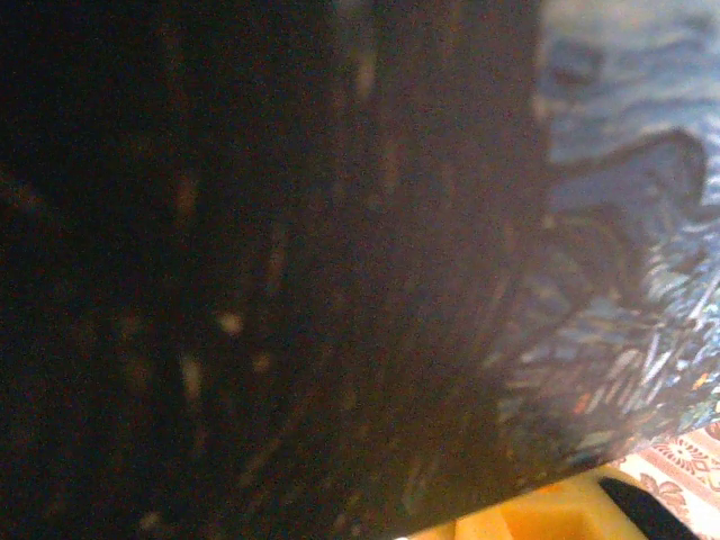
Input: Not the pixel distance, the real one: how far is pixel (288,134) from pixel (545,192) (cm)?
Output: 2.6 cm
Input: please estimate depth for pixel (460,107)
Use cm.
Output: 3.6 cm
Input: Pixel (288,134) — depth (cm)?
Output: 3.2 cm
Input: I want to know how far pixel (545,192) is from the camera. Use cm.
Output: 4.3 cm
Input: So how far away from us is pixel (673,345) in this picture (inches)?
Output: 2.4 in
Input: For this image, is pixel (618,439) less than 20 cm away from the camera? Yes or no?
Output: yes
